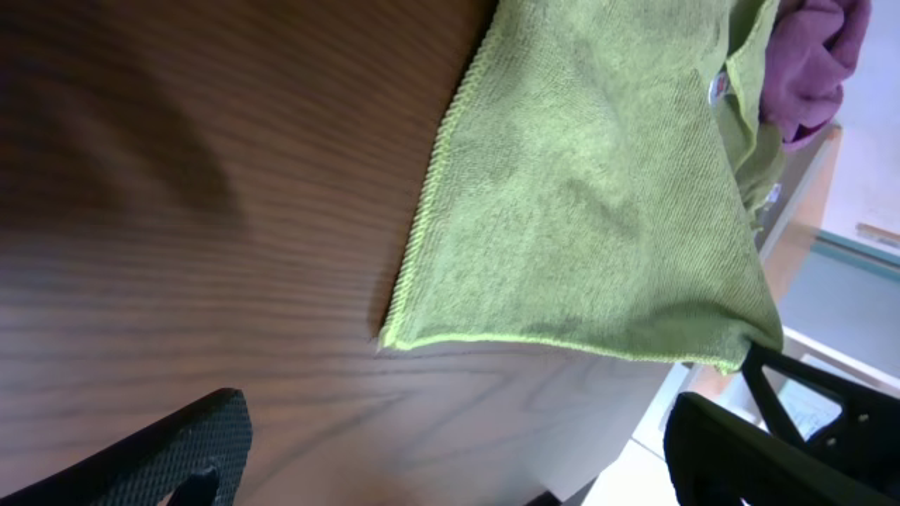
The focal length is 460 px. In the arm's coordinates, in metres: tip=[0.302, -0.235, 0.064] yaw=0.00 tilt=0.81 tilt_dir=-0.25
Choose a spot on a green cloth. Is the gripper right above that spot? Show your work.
Green cloth: pixel (582, 252)
Going straight down, the gripper lands at: (271, 260)
Offset right in the picture: about 0.160 m
Offset up in the picture: about -0.068 m
Picture right, in the arm's axes = (cos(yaw), sin(yaw)) = (cos(0.00), sin(0.00)) = (1.000, 0.000)
Picture up, in the arm's axes = (-sin(yaw), cos(yaw)) = (0.000, 1.000)
Move = offset right * picture right + offset up * picture up = 0.160 * (1.000, 0.000) + (-0.068) * (0.000, 1.000) = (0.160, -0.068) m
Target = tip + move = (0.302, -0.235) + (0.160, -0.068) = (0.462, -0.303) m
Distance to move = sqrt(0.160^2 + (-0.068)^2) = 0.174 m
Lined up (within 0.02 m)? 0.174 >= 0.02, so no
